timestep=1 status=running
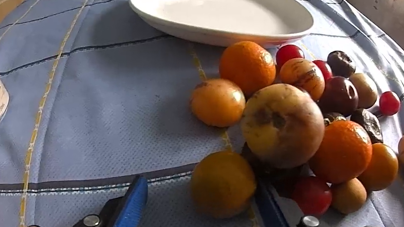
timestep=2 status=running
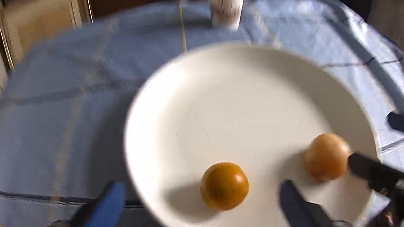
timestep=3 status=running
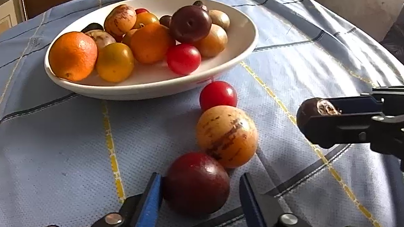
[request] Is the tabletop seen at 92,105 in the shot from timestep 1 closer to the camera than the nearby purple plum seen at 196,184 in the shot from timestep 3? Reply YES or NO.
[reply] NO
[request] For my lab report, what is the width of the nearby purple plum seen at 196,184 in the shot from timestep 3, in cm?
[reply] around 3.8 centimetres
